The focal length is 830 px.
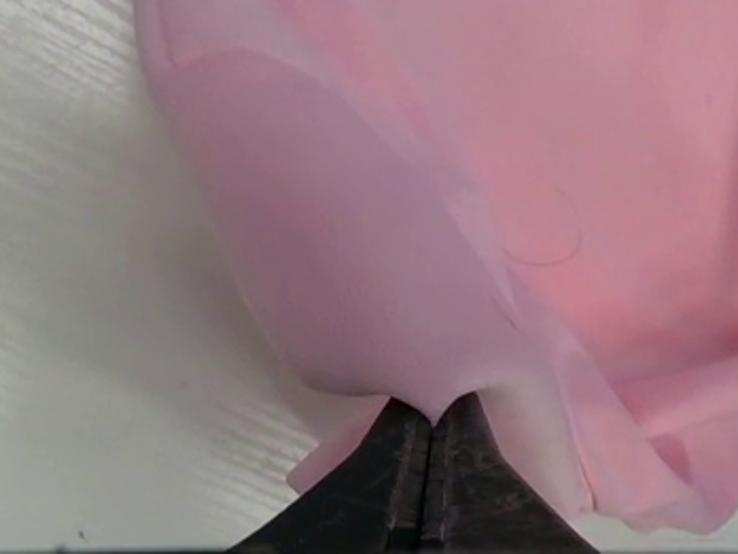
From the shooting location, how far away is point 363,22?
246 mm

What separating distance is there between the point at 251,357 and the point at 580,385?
0.105 meters

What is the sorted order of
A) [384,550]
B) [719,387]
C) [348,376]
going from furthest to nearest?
[719,387] > [348,376] > [384,550]

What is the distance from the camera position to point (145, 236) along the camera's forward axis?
24.8cm

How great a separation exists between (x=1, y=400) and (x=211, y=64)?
111 millimetres

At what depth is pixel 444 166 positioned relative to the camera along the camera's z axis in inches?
10.20

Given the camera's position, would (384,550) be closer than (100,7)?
Yes

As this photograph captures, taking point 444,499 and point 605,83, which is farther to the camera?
point 605,83

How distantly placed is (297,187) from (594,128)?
0.127 meters

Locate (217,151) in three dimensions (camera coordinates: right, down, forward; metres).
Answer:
(-0.038, -0.032, 0.221)

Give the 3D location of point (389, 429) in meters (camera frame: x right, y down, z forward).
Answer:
(0.003, 0.022, 0.117)

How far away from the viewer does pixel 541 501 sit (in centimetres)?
8.9

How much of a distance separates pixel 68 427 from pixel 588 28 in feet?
0.674

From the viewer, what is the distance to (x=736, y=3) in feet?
0.933

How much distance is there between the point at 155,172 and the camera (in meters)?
0.247

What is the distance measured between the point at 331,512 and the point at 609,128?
224 millimetres

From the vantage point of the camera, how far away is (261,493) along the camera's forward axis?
0.271 meters

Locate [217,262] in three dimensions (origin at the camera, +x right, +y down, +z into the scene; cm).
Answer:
(-4.5, -0.4, 25.5)

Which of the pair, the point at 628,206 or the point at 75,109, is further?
the point at 628,206

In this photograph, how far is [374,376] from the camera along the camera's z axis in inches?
6.15

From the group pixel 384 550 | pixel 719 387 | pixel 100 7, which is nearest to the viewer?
pixel 384 550

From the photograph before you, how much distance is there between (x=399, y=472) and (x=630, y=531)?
24.6 cm

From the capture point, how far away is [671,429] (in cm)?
27.8
